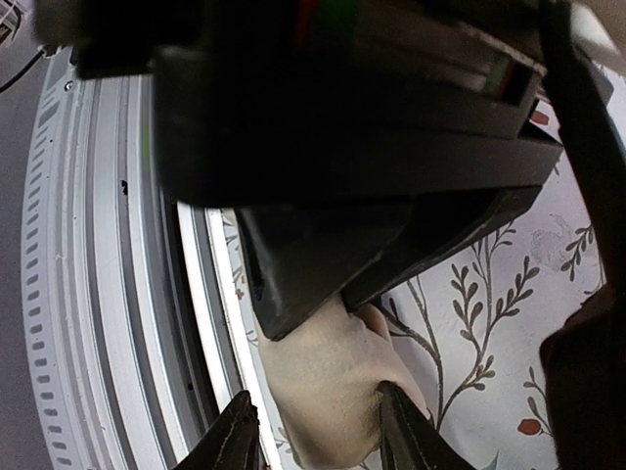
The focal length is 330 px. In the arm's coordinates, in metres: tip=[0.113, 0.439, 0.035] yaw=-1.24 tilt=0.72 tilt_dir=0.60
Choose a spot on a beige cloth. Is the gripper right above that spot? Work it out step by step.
Beige cloth: pixel (325, 371)
Going straight down, the gripper lands at: (319, 403)
Error right in the picture ≈ 0.004 m
Error up in the picture ≈ 0.012 m
Picture right, in the arm's axes = (cos(yaw), sin(yaw)) = (cos(-1.24), sin(-1.24)) = (0.325, -0.946)
Picture up, in the arm's axes = (-sin(yaw), cos(yaw)) = (0.946, 0.325)
Move = error right · picture right + error up · picture up = 0.004 · (0.325, -0.946) + 0.012 · (0.946, 0.325) = (0.013, 0.000) m
Goal = tip + move = (0.113, 0.439) + (0.013, 0.000) = (0.126, 0.439) m
Distance to move = √(0.013² + 0.000²) = 0.013 m
Lined up (within 0.02 m)? 0.013 < 0.02, so yes
